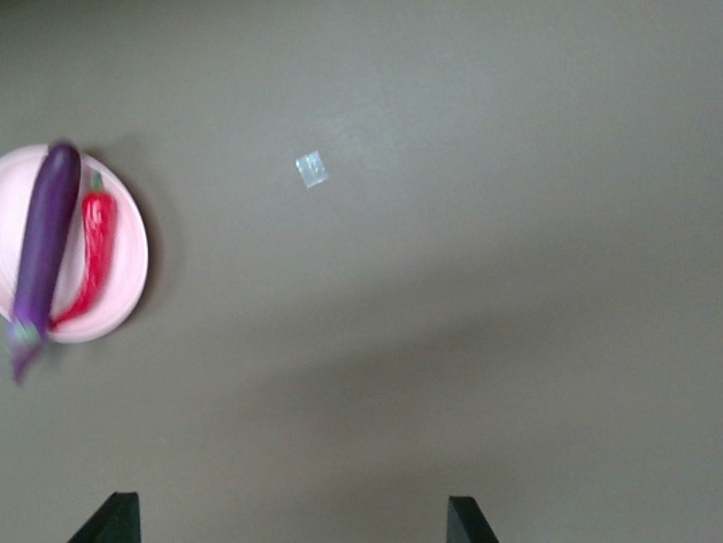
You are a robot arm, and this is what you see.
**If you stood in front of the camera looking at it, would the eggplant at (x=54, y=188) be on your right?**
yes

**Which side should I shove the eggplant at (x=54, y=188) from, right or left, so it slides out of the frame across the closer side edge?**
right

